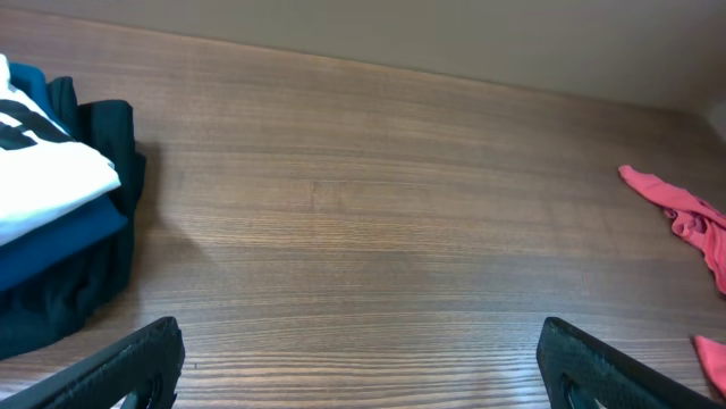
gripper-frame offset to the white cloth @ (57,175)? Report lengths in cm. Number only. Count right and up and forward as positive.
-23.5, -3.0, 18.9
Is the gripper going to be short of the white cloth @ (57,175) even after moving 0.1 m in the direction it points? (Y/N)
Y
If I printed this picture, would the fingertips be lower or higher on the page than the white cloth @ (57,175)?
lower
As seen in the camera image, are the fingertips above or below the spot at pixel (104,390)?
above
